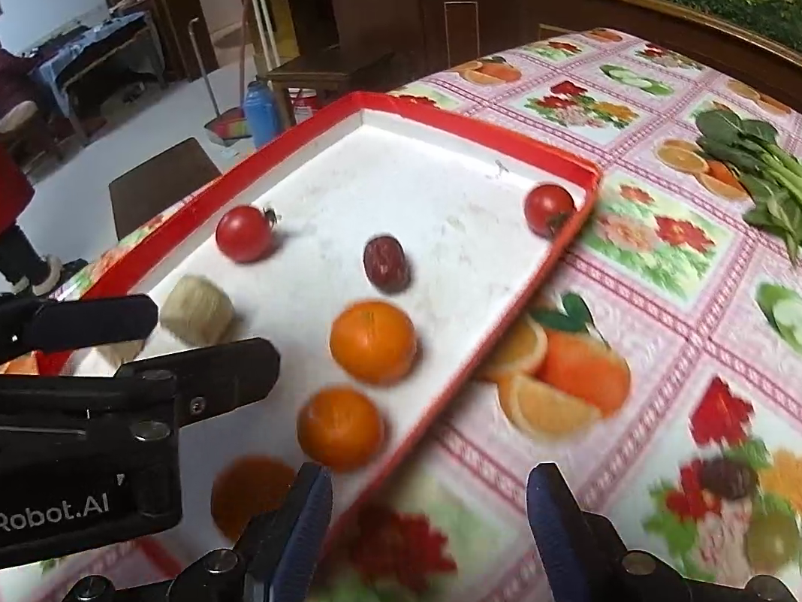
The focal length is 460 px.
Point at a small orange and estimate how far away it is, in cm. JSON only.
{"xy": [375, 346], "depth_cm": 18.3}
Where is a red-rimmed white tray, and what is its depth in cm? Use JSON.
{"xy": [375, 163], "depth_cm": 30.1}
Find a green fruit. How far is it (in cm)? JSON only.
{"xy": [771, 539], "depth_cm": 12.9}
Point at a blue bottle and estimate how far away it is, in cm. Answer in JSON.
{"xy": [262, 115], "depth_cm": 156.4}
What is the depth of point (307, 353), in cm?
21.3
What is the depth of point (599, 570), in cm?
7.5
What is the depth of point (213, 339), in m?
0.21
